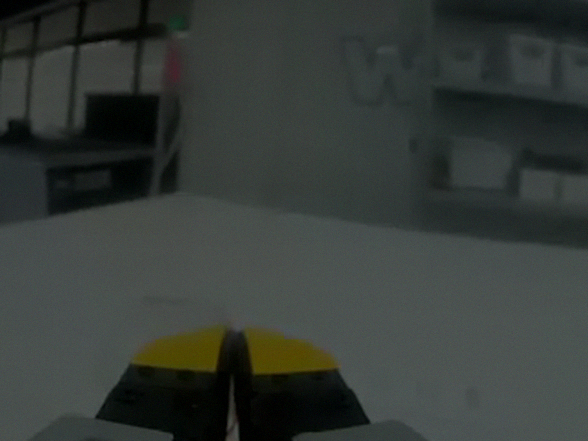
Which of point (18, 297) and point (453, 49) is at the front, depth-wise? The nearer one is point (18, 297).
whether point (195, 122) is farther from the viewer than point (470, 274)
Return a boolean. true
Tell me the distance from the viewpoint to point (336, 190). Somewhere near 2.56 m.
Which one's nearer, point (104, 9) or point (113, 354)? Point (113, 354), it seems.
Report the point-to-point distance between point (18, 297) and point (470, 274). Around 0.65 m, point to point.
